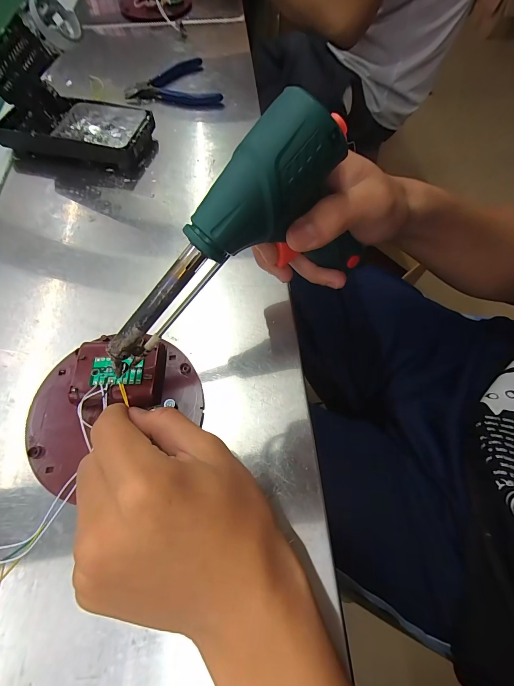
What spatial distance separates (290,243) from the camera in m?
0.172

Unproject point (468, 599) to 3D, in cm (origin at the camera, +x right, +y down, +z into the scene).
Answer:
(17.9, 21.7, 25.2)

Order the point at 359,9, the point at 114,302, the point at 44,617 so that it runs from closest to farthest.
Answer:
the point at 44,617, the point at 114,302, the point at 359,9

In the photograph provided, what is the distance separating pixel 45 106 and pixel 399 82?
0.699 meters

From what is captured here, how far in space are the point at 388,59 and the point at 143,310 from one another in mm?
815

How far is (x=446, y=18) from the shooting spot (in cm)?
56.1

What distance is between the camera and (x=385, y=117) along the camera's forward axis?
2.331ft

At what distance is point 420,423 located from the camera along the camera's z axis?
32.7 cm

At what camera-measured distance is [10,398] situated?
0.225 meters

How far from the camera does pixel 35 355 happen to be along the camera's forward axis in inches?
9.46

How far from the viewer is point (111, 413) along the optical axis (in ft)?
0.514

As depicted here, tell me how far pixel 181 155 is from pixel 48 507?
37.4 cm

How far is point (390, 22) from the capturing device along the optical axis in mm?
574

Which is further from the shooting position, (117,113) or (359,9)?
(359,9)

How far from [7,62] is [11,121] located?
80mm

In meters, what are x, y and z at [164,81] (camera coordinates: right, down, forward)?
(-0.133, -0.374, 0.427)

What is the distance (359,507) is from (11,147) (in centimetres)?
56.7

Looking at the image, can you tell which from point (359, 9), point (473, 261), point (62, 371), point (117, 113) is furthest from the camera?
point (359, 9)

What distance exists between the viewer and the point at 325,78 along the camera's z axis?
682 mm

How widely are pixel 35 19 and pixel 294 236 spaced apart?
310 millimetres

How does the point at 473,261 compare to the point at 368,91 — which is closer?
the point at 473,261

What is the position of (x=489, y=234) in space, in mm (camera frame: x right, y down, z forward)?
(211, -99, 270)

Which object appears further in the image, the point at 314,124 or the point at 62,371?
the point at 62,371
